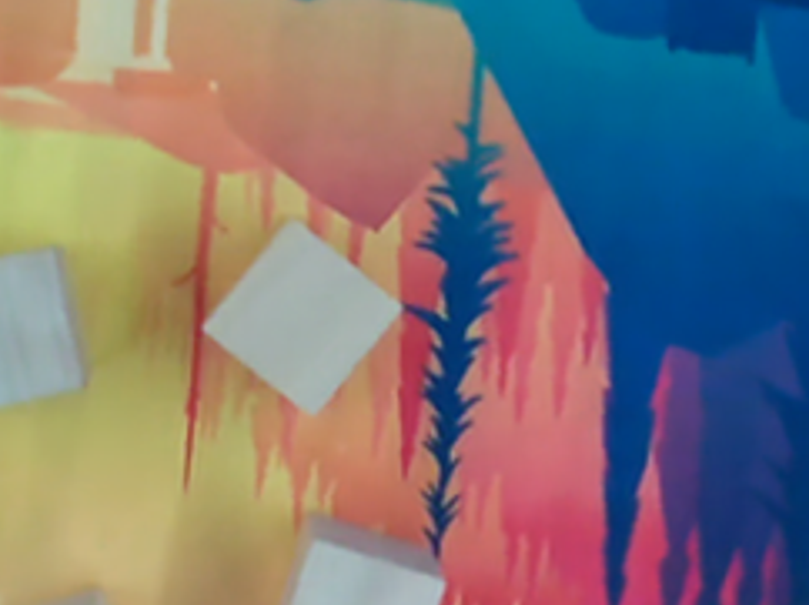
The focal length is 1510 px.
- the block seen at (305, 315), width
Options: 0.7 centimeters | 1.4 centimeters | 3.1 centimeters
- 3.1 centimeters
